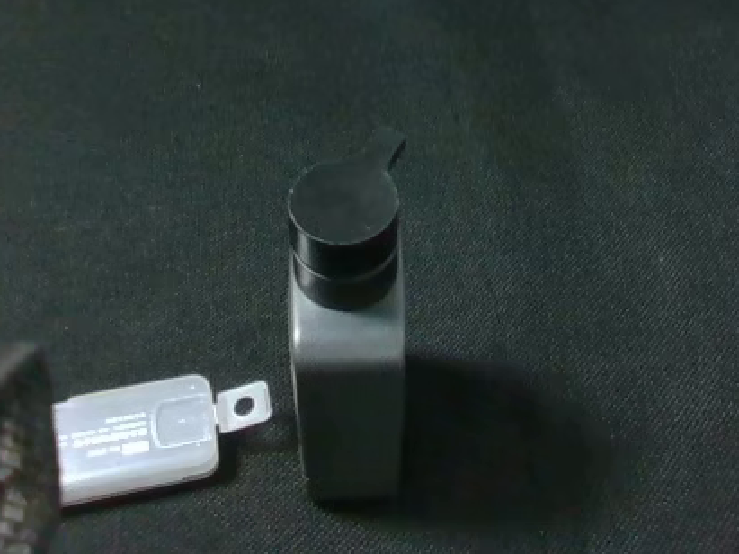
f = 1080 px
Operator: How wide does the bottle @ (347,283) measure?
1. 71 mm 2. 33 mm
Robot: 2. 33 mm
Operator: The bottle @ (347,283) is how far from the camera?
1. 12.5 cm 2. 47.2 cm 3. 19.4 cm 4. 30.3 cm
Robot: 4. 30.3 cm
